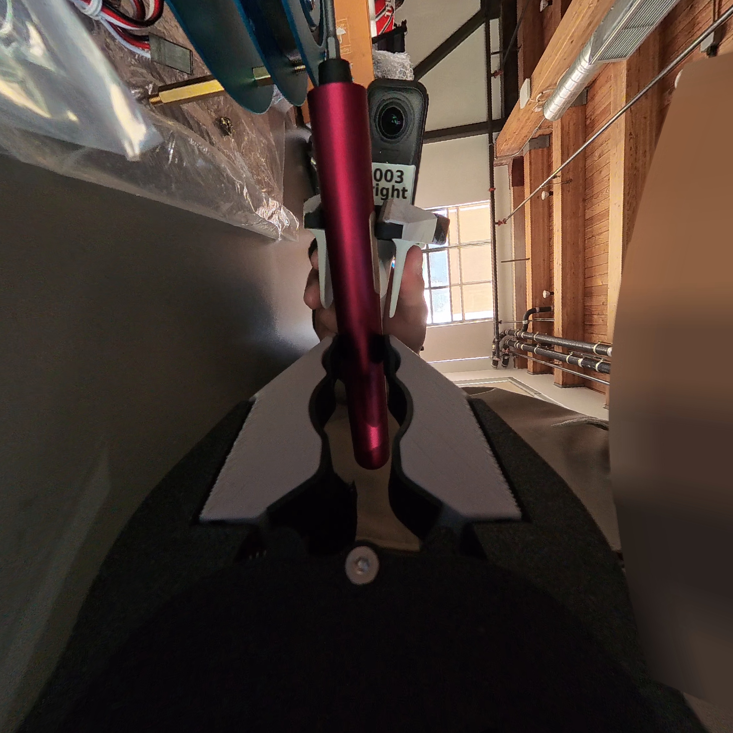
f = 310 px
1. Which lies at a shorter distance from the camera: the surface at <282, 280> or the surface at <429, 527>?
The surface at <429, 527>.
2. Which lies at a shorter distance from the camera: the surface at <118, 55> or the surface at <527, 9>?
The surface at <118, 55>.
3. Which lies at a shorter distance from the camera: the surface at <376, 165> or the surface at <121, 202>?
The surface at <121, 202>.
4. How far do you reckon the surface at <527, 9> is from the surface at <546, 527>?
283 inches.
